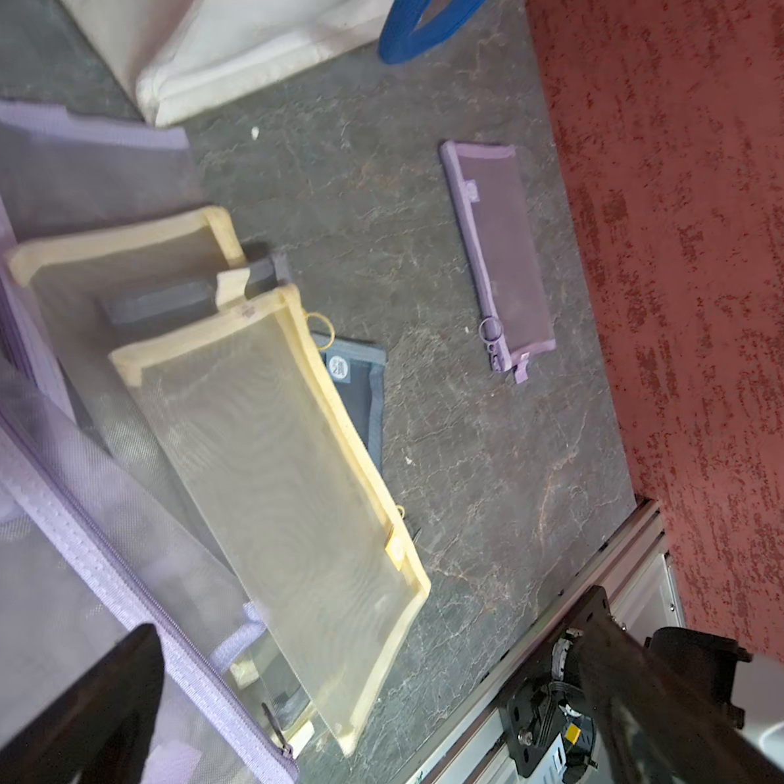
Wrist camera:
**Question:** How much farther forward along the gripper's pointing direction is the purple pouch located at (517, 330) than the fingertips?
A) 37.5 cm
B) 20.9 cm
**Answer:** A) 37.5 cm

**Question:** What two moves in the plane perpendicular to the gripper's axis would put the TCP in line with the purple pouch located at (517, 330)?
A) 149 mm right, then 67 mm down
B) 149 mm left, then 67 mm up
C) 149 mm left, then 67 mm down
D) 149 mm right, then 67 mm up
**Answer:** A) 149 mm right, then 67 mm down

